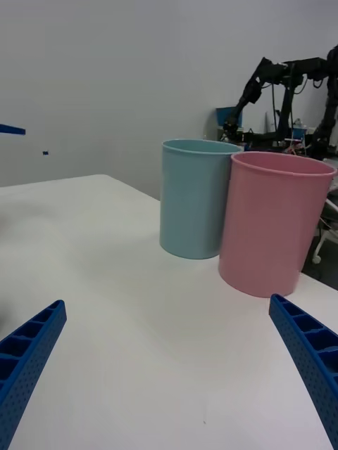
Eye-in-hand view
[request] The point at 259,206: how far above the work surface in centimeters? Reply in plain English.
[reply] Its height is 16.3 cm.
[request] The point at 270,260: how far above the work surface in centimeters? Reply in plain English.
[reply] It's 7.6 cm up.
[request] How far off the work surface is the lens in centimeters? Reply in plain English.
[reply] The camera is at 30.7 cm.
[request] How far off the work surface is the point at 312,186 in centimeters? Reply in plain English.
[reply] It's 20.4 cm up.
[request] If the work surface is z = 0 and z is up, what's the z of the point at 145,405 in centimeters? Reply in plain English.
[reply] Its height is 0.0 cm.
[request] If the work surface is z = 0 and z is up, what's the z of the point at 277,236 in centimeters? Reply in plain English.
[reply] It's 12.0 cm up.
